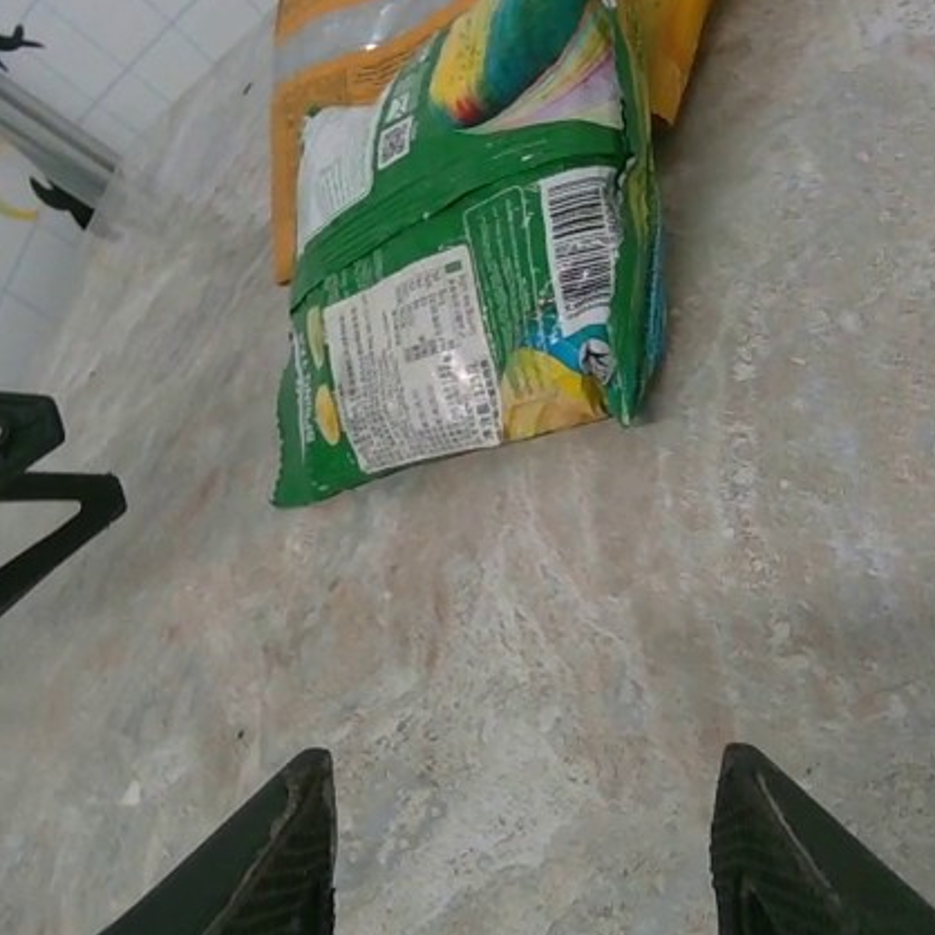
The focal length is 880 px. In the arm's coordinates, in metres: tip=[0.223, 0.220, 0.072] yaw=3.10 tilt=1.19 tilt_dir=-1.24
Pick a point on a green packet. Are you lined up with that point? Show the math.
Green packet: at (479, 303)
Going straight down, the gripper lands at: (807, 876)
Offset right in the image ~ -0.044 m
Offset up in the image ~ 0.129 m
Image right, in the arm's axes = (cos(yaw), sin(yaw)) = (cos(3.10), sin(3.10)) = (-0.999, 0.042)
Image up, in the arm's axes = (-sin(yaw), cos(yaw)) = (-0.042, -0.999)
Move = offset right * image right + offset up * image up = -0.044 * (-0.999, 0.042) + 0.129 * (-0.042, -0.999) = (0.039, -0.131) m
Target = tip + move = (0.223, 0.220) + (0.039, -0.131) = (0.262, 0.089) m
Length of the move = sqrt(0.039**2 + (-0.131)**2) = 0.137 m
Lined up (within 0.02 m)? 0.137 >= 0.02, so no
